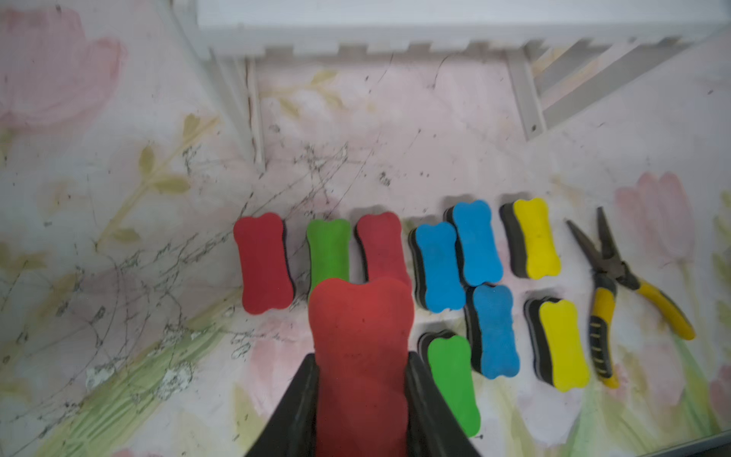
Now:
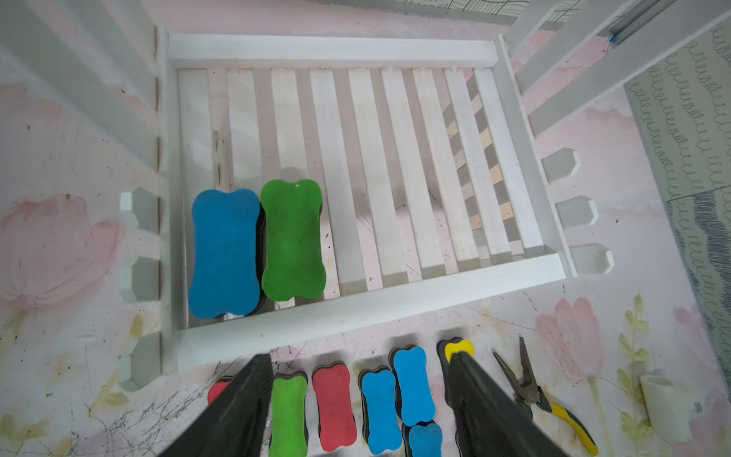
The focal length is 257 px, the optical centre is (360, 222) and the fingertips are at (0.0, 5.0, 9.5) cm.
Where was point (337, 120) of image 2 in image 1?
out of view
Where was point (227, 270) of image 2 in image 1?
out of view
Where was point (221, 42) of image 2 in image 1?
out of view
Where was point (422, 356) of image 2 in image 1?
[487, 211]
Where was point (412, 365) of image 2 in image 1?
[475, 221]
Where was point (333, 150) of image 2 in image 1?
out of view
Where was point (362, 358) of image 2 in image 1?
[412, 216]
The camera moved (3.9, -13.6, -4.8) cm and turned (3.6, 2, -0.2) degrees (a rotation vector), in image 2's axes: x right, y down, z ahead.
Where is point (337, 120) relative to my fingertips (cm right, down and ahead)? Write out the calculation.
Same point in image 1: out of view, so can't triangulate
Depth by eye ≈ 20.2 cm
Right of the camera ≈ -1.8 cm
Down from the camera ≈ -7.5 cm
From the fingertips = (right, down, depth) − fingertips = (-1.8, -7.5, 20.2) − (0.0, 5.0, 9.5) = (-1.8, -12.5, 10.7) cm
Is that point where the fingertips would close? no
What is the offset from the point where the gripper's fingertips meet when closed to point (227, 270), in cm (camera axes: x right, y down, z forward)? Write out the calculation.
Same point in image 1: out of view, so can't triangulate
Depth by eye ≈ 14.8 cm
Right of the camera ≈ -7.7 cm
Down from the camera ≈ 2.6 cm
From the fingertips = (right, down, depth) − fingertips = (-7.7, 2.6, 14.8) − (0.0, 5.0, 9.5) = (-7.7, -2.4, 5.3) cm
Is that point where the fingertips would close? no
